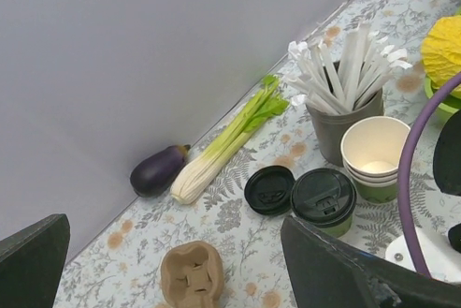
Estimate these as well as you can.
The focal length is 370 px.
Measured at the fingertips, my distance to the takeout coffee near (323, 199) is 41.7 cm.
